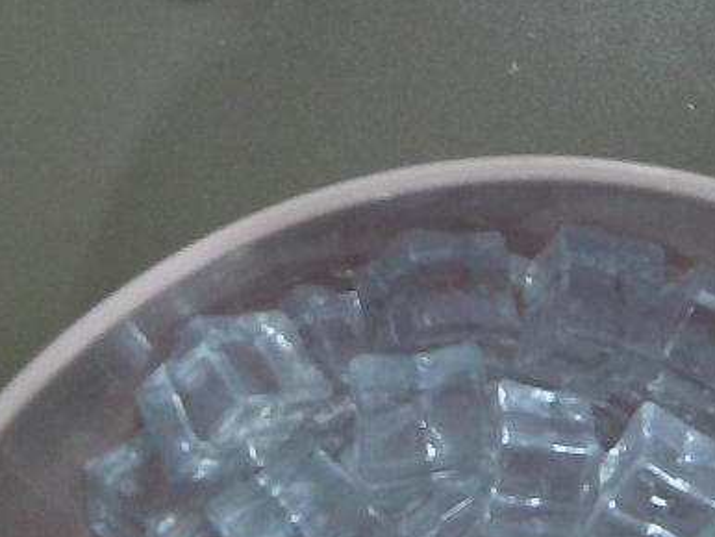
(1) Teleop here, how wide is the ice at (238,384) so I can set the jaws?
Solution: 3.0 centimetres
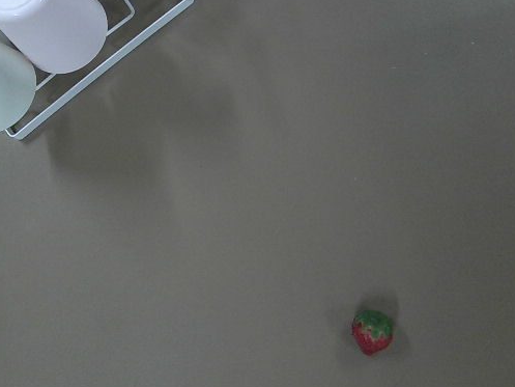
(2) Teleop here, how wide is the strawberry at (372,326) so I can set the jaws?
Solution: 3.2 centimetres
